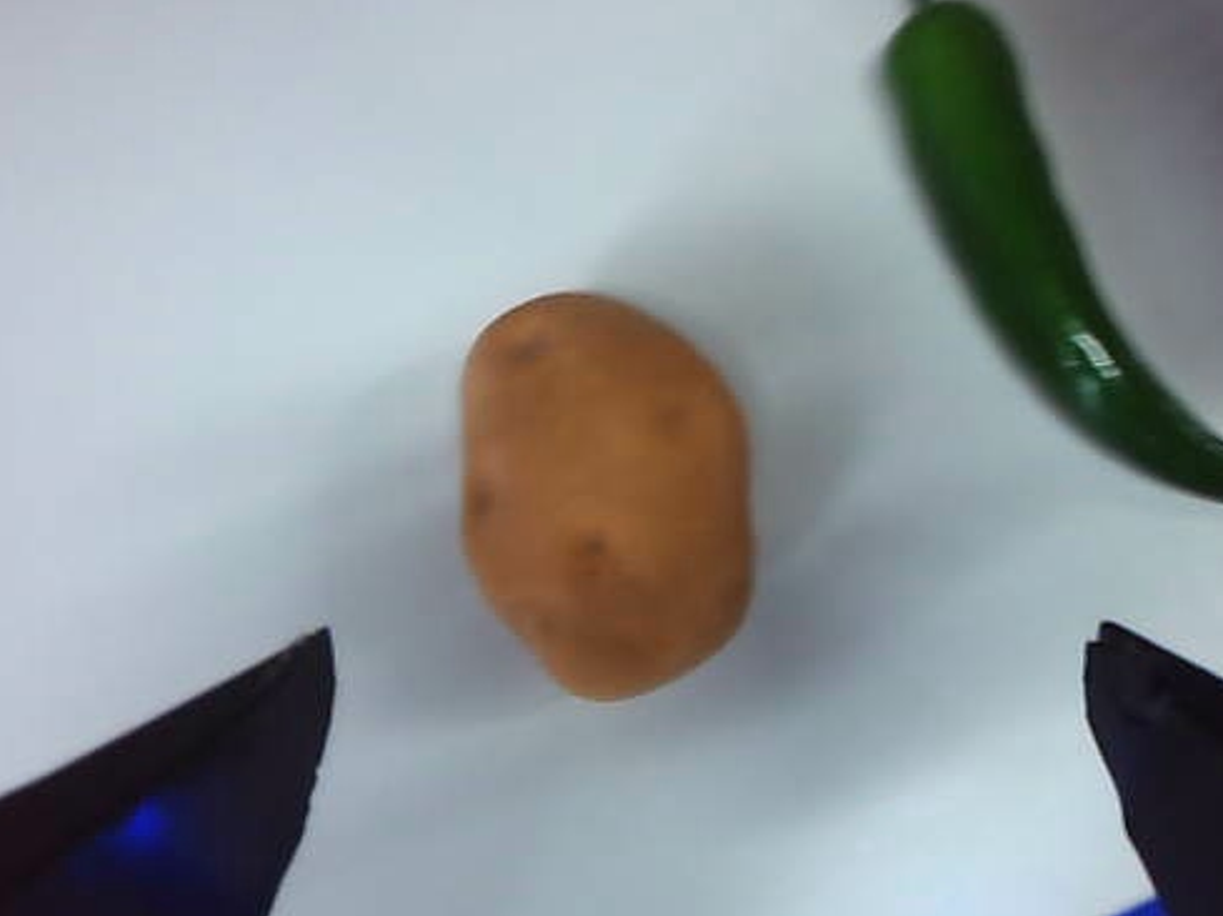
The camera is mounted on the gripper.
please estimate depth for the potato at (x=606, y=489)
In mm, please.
Around 217 millimeters.
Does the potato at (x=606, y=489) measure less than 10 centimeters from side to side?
Yes.
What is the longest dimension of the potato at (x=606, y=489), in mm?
Around 85 millimeters.
